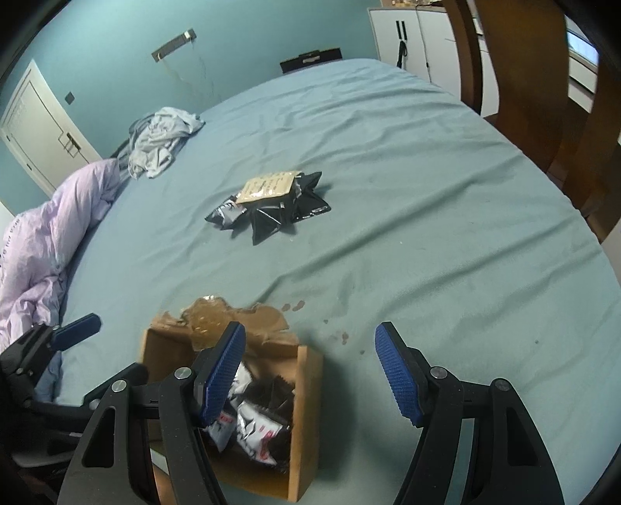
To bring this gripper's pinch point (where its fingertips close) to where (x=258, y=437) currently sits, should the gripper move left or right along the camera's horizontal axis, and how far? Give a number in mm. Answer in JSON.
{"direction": "left", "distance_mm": 40}

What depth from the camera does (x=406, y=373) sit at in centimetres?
7.6

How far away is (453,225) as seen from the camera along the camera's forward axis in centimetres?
24.1

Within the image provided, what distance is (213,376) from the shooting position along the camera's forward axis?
7.3 cm

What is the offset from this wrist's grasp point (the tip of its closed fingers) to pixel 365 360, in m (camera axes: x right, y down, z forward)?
(0.049, 0.047, 0.078)

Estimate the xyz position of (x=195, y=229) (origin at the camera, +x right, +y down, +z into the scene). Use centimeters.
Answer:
(-18.5, -6.3, 35.5)

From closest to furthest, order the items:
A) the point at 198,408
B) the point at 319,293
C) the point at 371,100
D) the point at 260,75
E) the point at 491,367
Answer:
the point at 198,408 < the point at 491,367 < the point at 319,293 < the point at 371,100 < the point at 260,75

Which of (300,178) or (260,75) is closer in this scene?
(300,178)

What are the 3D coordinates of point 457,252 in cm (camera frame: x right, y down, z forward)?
(15.5, -1.7, 22.5)

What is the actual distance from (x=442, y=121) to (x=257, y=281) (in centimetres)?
41.6

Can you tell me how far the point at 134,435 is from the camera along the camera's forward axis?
48mm

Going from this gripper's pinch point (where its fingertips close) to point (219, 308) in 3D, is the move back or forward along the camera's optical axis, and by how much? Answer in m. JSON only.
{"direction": "forward", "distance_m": 0.040}

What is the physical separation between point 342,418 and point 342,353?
0.208 ft

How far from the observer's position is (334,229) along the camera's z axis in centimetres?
27.9

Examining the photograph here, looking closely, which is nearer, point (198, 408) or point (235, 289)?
point (198, 408)

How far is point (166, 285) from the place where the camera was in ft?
1.05

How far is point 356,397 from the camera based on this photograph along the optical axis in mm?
194

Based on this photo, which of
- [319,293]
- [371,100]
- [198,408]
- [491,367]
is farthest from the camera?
[371,100]

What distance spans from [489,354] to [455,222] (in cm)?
15.1

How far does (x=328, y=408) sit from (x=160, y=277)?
309 mm

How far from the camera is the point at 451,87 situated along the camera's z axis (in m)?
0.81

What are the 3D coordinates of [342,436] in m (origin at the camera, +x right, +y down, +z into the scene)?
(0.029, 0.151, 0.180)

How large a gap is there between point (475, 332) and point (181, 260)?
390mm

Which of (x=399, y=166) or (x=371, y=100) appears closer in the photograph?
(x=399, y=166)

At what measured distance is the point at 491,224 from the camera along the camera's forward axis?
0.741 ft

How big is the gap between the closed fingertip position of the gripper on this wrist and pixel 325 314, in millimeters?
111

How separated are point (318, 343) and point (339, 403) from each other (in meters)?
0.06
